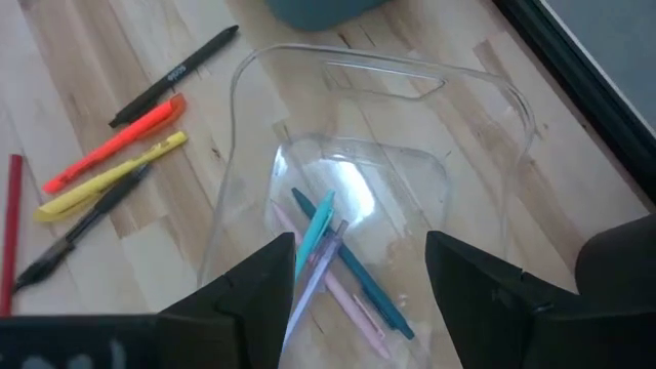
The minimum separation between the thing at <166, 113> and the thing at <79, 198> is 10 millimeters.
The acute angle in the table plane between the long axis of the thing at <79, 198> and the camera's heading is 58°.
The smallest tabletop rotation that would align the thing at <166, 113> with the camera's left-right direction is 39°.
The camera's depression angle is 77°.
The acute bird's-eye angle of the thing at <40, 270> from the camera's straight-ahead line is 40°.
